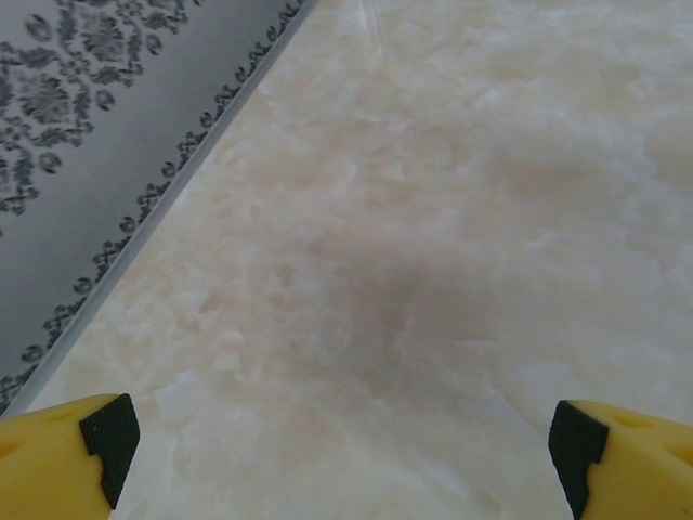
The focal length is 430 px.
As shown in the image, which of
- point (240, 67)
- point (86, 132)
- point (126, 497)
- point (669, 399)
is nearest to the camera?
point (669, 399)

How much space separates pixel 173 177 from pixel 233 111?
0.281ft

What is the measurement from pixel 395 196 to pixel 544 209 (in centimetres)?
8.0

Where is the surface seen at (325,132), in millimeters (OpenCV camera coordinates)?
(-9, -89, 289)

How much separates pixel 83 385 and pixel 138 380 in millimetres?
37

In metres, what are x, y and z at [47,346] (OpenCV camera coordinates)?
(-0.221, 0.062, 0.319)

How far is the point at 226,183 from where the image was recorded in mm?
291

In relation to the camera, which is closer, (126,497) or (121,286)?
(126,497)

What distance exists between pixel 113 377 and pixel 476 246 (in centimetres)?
21.6

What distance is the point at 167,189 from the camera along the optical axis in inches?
14.32

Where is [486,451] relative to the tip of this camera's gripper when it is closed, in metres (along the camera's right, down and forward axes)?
(0.061, 0.045, 0.084)

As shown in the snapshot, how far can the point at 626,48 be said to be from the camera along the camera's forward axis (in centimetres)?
25.6

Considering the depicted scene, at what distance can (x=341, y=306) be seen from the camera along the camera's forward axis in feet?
0.742

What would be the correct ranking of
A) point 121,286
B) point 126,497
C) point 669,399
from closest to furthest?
1. point 669,399
2. point 126,497
3. point 121,286

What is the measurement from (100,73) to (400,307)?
261 millimetres

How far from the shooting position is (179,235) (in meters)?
0.279

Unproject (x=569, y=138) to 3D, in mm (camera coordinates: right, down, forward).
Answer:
(129, -71, 238)

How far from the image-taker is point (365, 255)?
0.776ft

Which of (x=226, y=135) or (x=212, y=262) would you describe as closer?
(x=212, y=262)

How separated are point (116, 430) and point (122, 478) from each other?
12 mm

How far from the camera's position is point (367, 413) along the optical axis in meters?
0.197

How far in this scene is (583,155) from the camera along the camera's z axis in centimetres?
23.0

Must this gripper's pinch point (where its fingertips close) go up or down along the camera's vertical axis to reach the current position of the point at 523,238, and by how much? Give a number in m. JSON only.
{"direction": "up", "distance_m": 0.047}

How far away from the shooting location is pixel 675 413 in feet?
0.548

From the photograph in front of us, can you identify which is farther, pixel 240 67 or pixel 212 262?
pixel 240 67

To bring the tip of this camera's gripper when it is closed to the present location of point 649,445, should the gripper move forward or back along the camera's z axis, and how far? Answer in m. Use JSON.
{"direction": "back", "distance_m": 0.025}

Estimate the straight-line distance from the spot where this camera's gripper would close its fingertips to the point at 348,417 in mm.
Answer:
112
